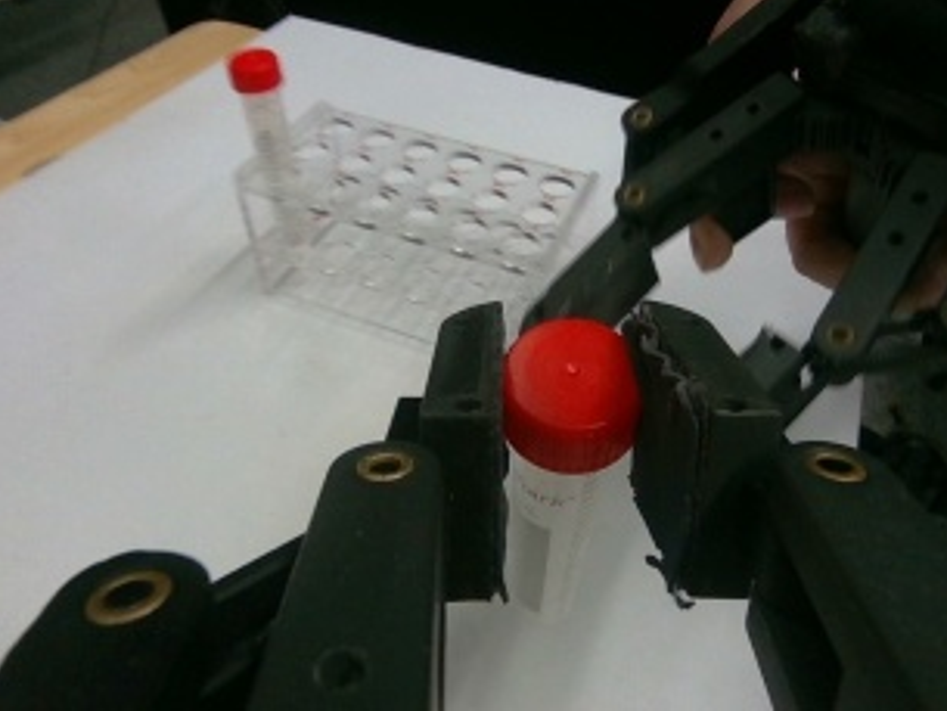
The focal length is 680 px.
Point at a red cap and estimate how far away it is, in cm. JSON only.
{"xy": [566, 383], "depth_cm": 8.5}
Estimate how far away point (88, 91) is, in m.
0.527
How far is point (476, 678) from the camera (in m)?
0.236
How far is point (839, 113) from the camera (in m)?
0.162
